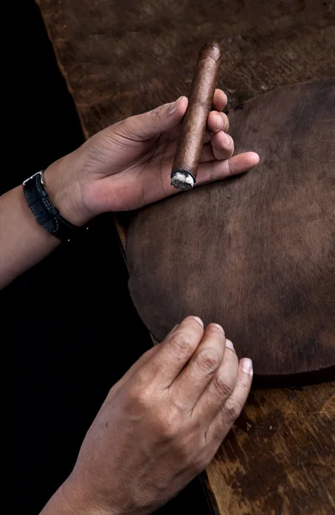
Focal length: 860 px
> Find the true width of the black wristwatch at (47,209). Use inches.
The real width of the black wristwatch at (47,209) is roughly 0.8 inches.
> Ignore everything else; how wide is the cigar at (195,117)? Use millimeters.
The true width of the cigar at (195,117) is 17 millimeters.
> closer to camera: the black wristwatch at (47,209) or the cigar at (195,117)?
Between the black wristwatch at (47,209) and the cigar at (195,117), the one closer to the camera is the cigar.
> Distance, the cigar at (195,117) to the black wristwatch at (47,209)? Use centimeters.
The vector from the cigar at (195,117) to the black wristwatch at (47,209) has a length of 19.9 centimeters.
